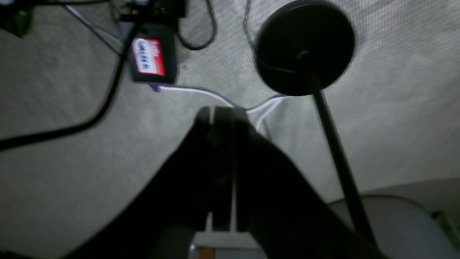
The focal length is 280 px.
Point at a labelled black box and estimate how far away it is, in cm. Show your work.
Position in the image: (152, 58)
Endpoints: (150, 22), (150, 83)
Span in the image = 83 - 22 = 61 px
Actual span ≈ 12.2 cm
Distance from the camera = focal length · actual span / span in the image = 280 · 12.2 / 61 = 56.0 cm
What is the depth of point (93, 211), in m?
1.17
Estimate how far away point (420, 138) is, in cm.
86.1
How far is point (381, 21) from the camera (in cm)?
58.5
